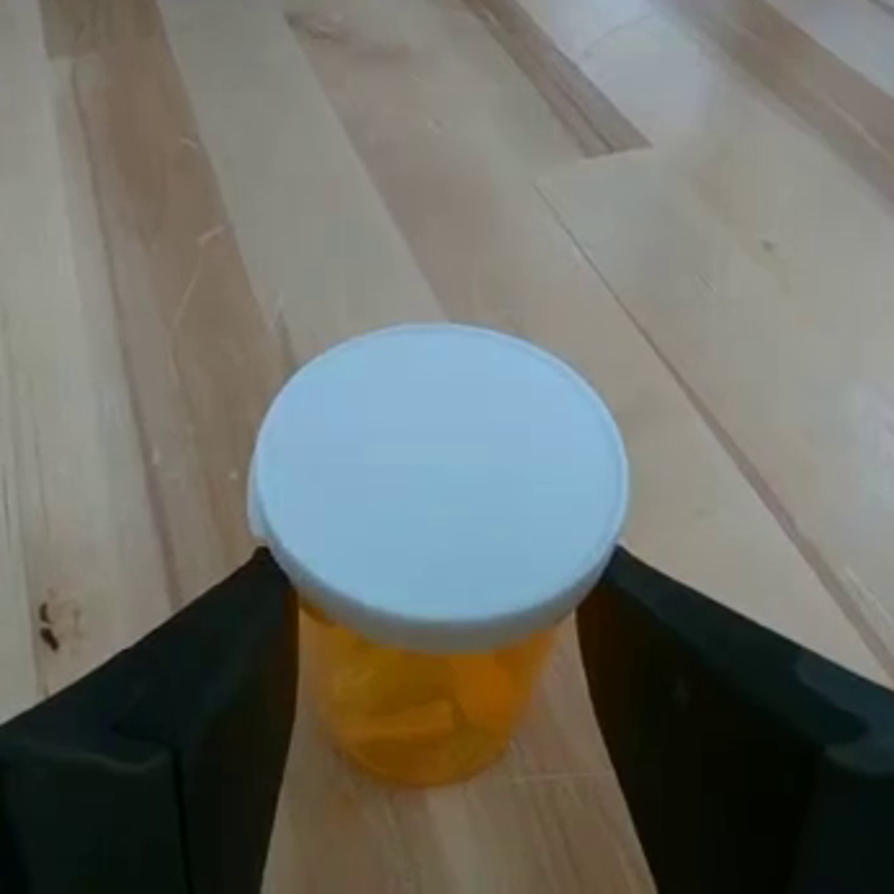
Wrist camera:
I'm about to grab the white cap near (436, 498). How wide is it?
Answer:
About 4.3 cm, judging by the image.
